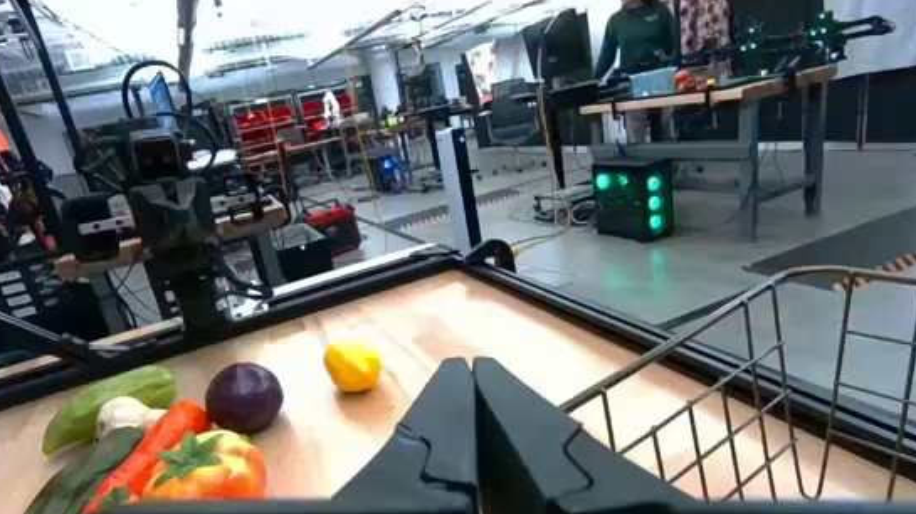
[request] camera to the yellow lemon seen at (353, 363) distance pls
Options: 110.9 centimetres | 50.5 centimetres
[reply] 50.5 centimetres
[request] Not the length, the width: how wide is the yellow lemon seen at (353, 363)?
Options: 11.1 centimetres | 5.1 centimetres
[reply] 5.1 centimetres
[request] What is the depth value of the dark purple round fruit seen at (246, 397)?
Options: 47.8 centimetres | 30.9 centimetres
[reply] 47.8 centimetres
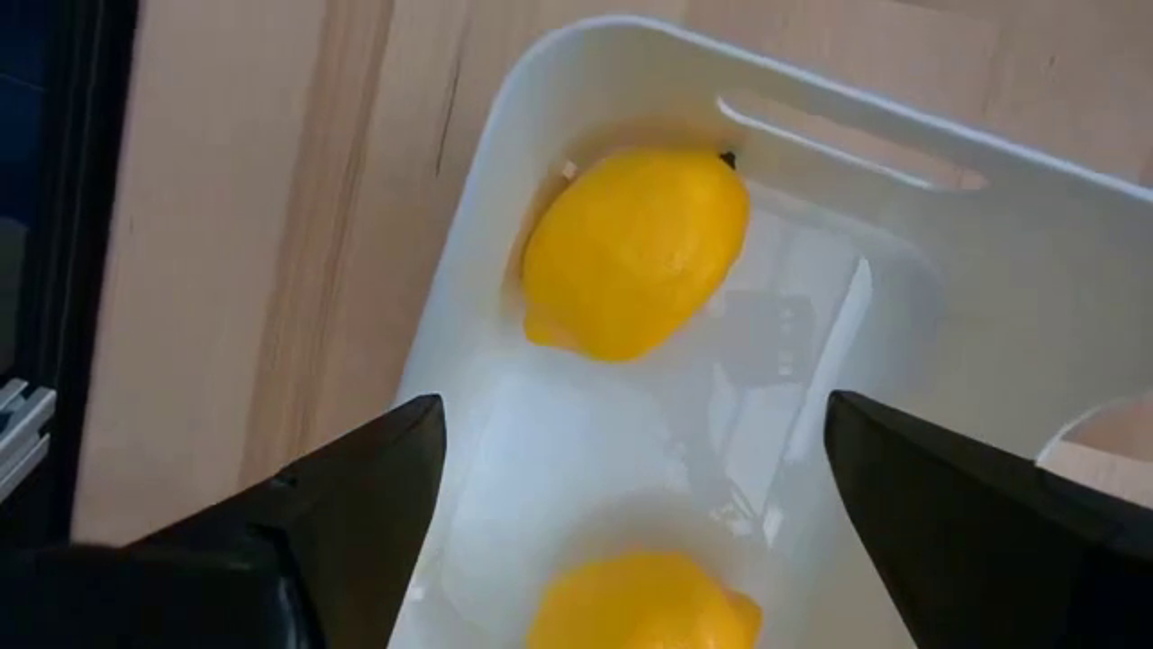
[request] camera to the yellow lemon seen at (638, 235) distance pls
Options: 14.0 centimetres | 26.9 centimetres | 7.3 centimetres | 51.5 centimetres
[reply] 14.0 centimetres
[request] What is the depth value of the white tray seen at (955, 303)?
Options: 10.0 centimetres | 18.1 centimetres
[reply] 18.1 centimetres
